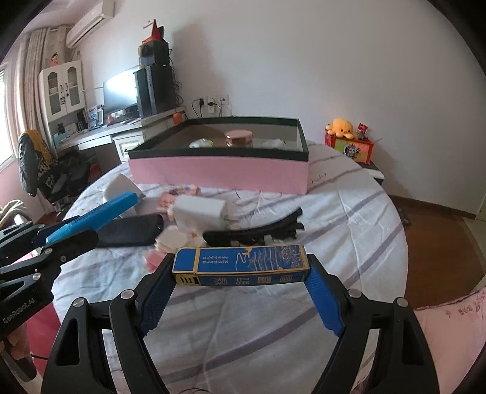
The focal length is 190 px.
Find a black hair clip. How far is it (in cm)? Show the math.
Pixel: (255, 232)
Edge pixels: (208, 245), (299, 222)
Size in the image = √((299 − 208)² + (245 − 222)²) = 94 px
True size ≈ 8.4 cm
Depth = focal length × true size ÷ size in the image = 190 × 8.4 ÷ 94 = 17.0 cm
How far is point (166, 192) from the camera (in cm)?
21.4
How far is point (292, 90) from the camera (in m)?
1.069
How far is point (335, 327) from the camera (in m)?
0.059
